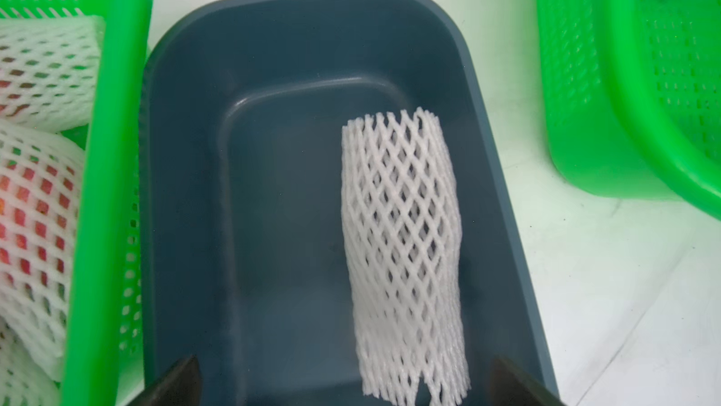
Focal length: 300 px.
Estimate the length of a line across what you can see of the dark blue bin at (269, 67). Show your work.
Physical size ≈ 16.3 cm
Opposite edges: (142, 240), (516, 227)
Size in the image = sqrt((516 - 142)^2 + (240 - 227)^2) = 374 px
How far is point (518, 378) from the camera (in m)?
0.08
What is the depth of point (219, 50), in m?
0.17
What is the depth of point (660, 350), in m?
0.19
